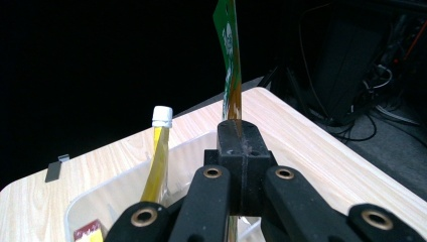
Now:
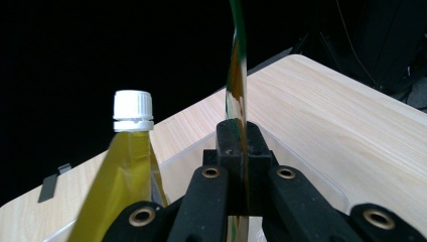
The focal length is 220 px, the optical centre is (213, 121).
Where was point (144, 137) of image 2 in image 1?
[168, 131]
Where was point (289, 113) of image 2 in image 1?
hidden
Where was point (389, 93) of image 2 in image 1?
[336, 125]
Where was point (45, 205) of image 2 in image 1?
[52, 184]
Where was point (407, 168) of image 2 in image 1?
[319, 173]
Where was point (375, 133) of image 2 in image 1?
[304, 149]
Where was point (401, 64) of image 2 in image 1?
[346, 102]
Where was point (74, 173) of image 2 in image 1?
[76, 162]
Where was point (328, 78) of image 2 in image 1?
[281, 108]
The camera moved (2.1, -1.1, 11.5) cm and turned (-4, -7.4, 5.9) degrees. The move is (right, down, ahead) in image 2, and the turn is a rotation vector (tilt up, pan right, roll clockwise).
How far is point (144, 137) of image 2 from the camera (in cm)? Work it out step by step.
Same point in image 1: (168, 131)
Lens distortion: small
Without the rotation = (168, 131) rotated by (4, 7.4, -5.9) degrees = (197, 119)
Parallax in x = 197 - 144 = 53 px
Pixels from centre = 197 - 213 = -16 px
Depth = (focal length * move right - pixels from centre * move ahead) / parallax = (220 * 2.1 - (-16) * 11.5) / 53 = (462 - (-184)) / 53 = 646 / 53 = 12.2 cm
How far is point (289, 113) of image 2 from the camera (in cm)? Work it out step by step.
Same point in image 1: hidden, so can't triangulate
Depth by eye ≈ 34.9 cm
